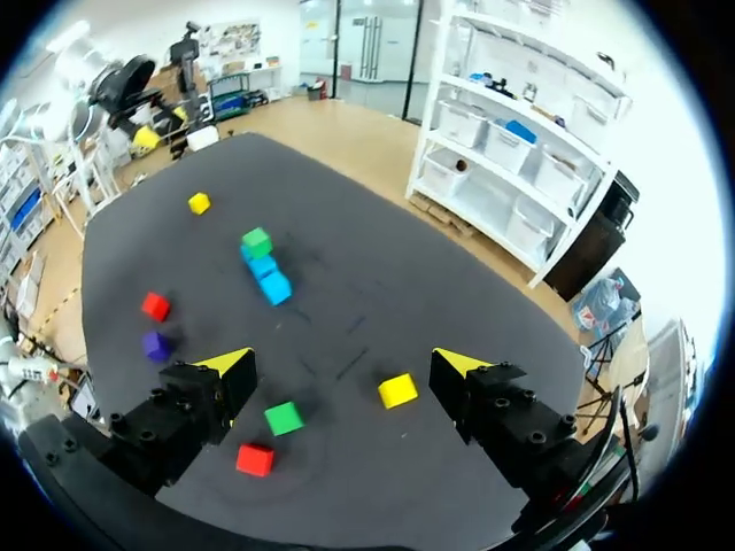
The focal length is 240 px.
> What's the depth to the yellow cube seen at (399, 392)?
Approximately 9 inches.
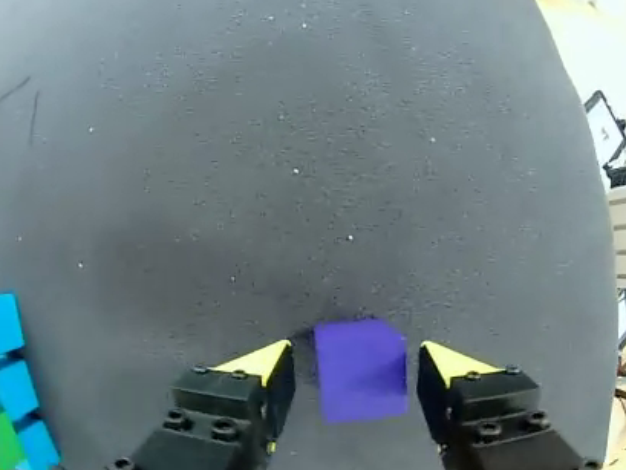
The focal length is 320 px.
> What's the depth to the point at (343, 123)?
Approximately 5 inches.
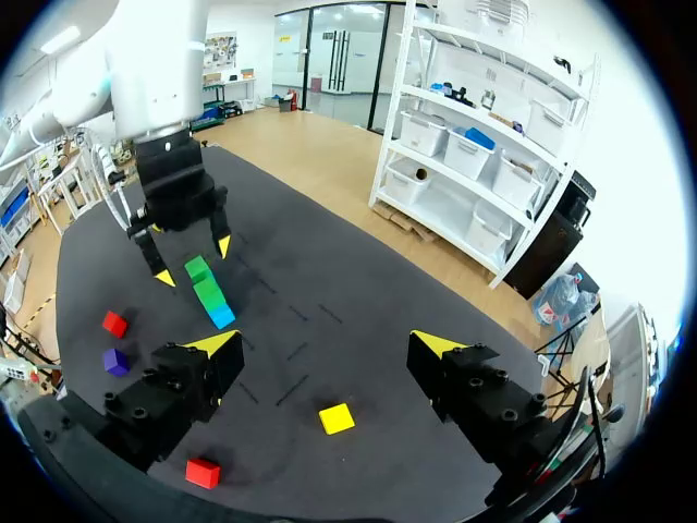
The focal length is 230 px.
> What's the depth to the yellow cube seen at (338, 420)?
Approximately 8 inches.
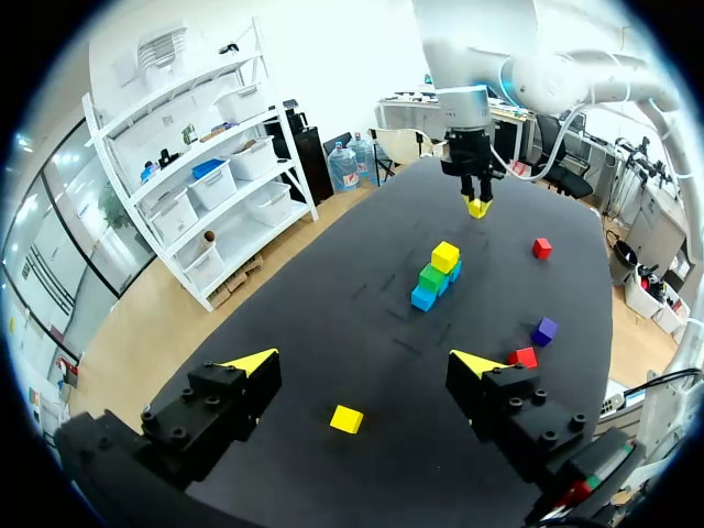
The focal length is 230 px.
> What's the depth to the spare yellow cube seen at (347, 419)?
Approximately 9 inches.
